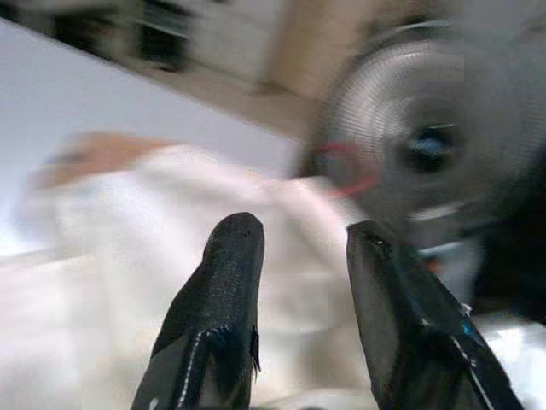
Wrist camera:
Taking depth into account, what's the distance between pixel (342, 74) and pixel (228, 269)? Round it. Reply in plain English.
Answer:
The vector from pixel (342, 74) to pixel (228, 269) has a length of 0.75 m.
Taking depth into account, what's the distance between pixel (251, 323) and pixel (417, 316)? Round it. Reply in plain English.
Answer:
The vector from pixel (251, 323) to pixel (417, 316) has a length of 0.03 m.
Taking depth into account, what's the distance between pixel (362, 144) and pixel (327, 120)? Round it. Reply in plain English.
Answer:
The vector from pixel (362, 144) to pixel (327, 120) has a length of 0.09 m.
